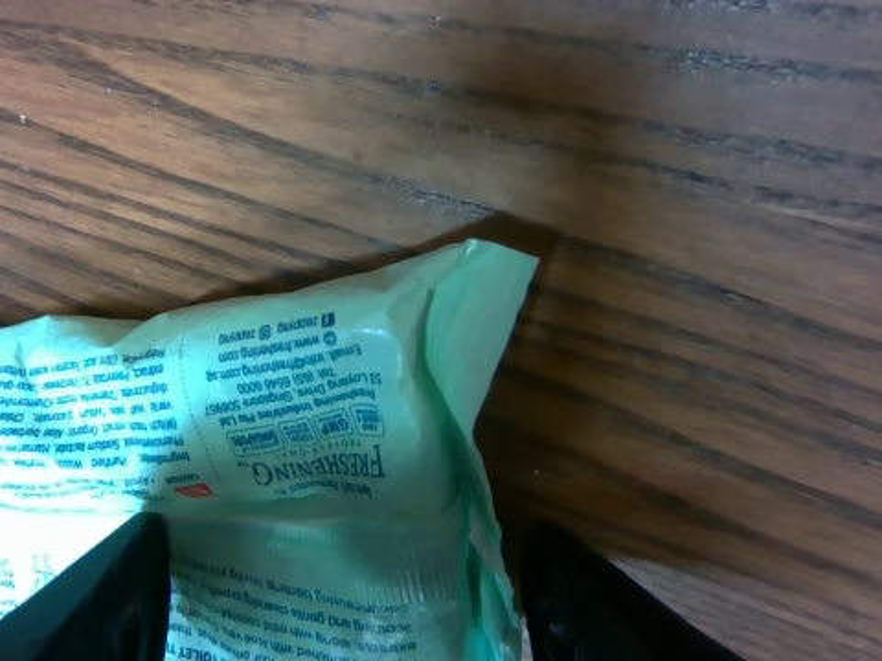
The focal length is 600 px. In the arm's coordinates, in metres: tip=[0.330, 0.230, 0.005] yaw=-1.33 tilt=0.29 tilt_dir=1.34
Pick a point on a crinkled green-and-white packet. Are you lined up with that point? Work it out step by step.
Crinkled green-and-white packet: pixel (263, 415)
Spot straight below the gripper: (360, 545)
Gap right in the image ≈ -0.012 m
Gap up in the image ≈ 0.025 m
Image right, in the arm's axes = (cos(yaw), sin(yaw)) = (cos(-1.33), sin(-1.33)) = (0.238, -0.971)
Image up, in the arm's axes = (-sin(yaw), cos(yaw)) = (0.971, 0.238)
Move = gap right × image right + gap up × image up = -0.012 × (0.238, -0.971) + 0.025 × (0.971, 0.238) = (0.021, 0.018) m
Goal = tip + move = (0.330, 0.230) + (0.021, 0.018) = (0.351, 0.248) m
Distance to move = √(0.021² + 0.018²) = 0.028 m
Lined up (within 0.02 m)? 0.028 ≥ 0.02, so no
